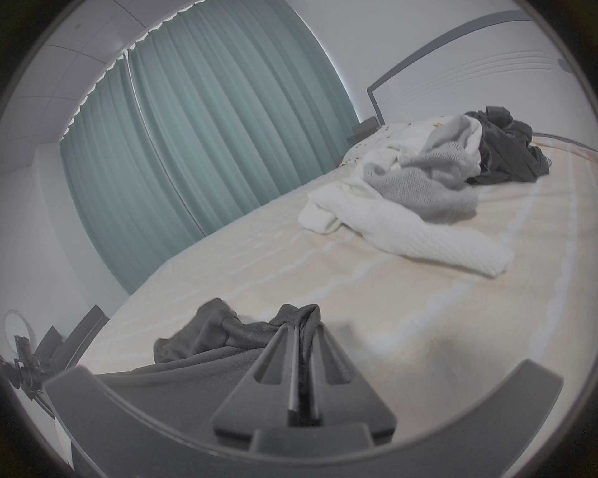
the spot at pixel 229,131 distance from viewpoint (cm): 110
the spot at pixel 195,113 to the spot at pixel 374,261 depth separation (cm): 82
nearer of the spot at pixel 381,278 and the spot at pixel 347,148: spot at pixel 381,278
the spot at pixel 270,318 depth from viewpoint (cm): 16
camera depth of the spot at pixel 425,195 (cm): 14
